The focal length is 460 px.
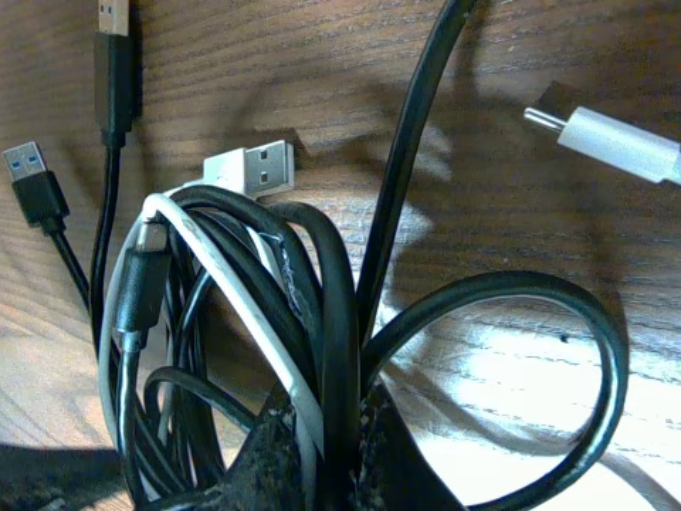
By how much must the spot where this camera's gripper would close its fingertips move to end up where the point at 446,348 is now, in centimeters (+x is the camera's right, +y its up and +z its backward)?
(3.1, 1.2, -1.7)

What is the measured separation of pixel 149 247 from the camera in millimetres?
112

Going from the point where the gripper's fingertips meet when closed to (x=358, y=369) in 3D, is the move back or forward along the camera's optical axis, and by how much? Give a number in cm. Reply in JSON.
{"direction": "back", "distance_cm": 1.9}

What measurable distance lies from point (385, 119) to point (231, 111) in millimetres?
45

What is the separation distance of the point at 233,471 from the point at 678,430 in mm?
86

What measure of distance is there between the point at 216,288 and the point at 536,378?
96 mm

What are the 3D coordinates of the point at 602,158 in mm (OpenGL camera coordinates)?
(46, 17, -84)

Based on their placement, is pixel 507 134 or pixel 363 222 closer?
pixel 507 134

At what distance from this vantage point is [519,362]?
10.4cm

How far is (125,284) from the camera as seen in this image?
0.116 metres

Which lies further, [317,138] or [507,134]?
[317,138]

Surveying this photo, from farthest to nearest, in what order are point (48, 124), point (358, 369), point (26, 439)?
point (26, 439) → point (48, 124) → point (358, 369)

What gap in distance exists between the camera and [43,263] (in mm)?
204

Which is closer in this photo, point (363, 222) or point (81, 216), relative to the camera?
point (363, 222)

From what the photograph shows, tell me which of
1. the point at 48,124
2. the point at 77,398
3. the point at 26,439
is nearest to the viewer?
the point at 48,124

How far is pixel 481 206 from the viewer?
9.7 centimetres

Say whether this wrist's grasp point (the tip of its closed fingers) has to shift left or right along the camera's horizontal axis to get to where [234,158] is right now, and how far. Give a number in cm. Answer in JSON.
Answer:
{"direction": "left", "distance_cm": 2.2}

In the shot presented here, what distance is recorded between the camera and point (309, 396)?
0.251 ft

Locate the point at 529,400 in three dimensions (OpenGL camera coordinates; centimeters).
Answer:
(4.2, -3.3, -10.5)

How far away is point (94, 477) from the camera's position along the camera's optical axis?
0.134 meters

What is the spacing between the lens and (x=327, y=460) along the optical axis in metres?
0.073

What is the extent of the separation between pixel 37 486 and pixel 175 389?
0.147 feet

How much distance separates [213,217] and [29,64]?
125 mm

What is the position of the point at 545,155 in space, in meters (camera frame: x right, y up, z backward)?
(0.038, 0.019, -0.088)

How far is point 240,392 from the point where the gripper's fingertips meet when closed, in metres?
0.071

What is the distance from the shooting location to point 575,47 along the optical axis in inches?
3.18

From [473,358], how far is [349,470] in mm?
48
